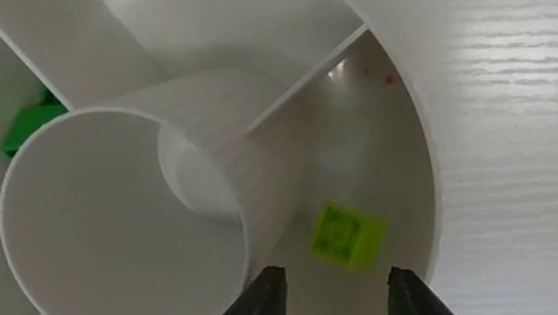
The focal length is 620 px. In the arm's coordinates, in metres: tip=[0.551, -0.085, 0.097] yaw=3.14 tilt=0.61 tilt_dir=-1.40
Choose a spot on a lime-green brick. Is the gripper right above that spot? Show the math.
Lime-green brick: pixel (348, 237)
Spot straight below the gripper: (366, 187)
Gap right in the image: about -0.005 m
Gap up in the image: about -0.015 m
Image right, in the arm's axes = (cos(yaw), sin(yaw)) = (cos(3.14), sin(3.14)) = (-1.000, 0.002)
Image up, in the arm's axes = (-sin(yaw), cos(yaw)) = (-0.002, -1.000)
Move = gap right * image right + gap up * image up = -0.005 * (-1.000, 0.002) + (-0.015) * (-0.002, -1.000) = (0.005, 0.015) m
Target = tip + move = (0.551, -0.085) + (0.005, 0.015) = (0.556, -0.070) m
Length of the move = sqrt(0.005^2 + 0.015^2) = 0.016 m
Lined up (within 0.02 m)? 0.016 < 0.02, so yes
